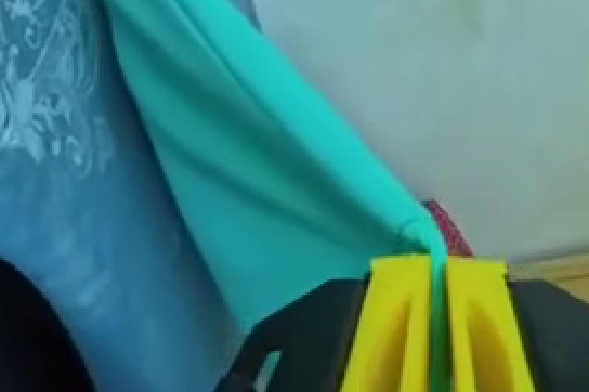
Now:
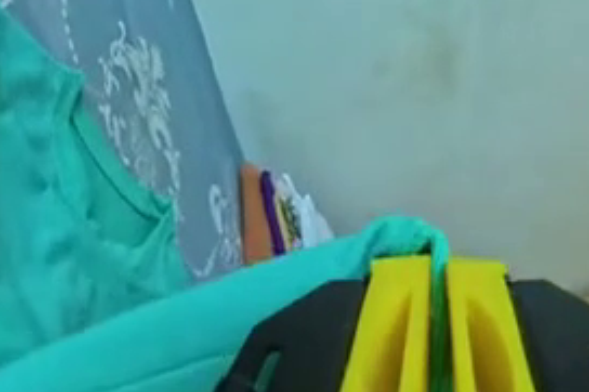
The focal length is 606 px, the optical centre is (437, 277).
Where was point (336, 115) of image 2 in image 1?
[366, 50]
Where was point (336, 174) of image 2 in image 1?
[365, 108]
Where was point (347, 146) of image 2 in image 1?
[376, 80]
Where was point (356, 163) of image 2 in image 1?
[384, 98]
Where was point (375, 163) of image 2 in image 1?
[402, 98]
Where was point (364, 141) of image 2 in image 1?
[392, 76]
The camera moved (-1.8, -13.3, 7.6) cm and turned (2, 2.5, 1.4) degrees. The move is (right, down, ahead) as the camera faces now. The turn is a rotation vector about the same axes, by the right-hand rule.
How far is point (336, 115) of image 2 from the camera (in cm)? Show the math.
Same point in image 1: (366, 50)
Lens distortion: too large to triangulate
Estimated depth ≈ 139.0 cm
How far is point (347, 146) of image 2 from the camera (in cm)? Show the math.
Same point in image 1: (376, 80)
Lens distortion: too large to triangulate
Estimated depth ≈ 147.7 cm
